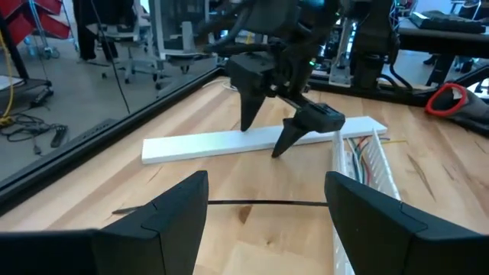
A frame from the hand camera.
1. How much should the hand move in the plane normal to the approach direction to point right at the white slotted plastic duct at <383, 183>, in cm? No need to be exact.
15 centimeters right and 9 centimeters down
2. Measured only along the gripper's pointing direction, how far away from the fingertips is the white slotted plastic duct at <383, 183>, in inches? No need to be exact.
6 inches
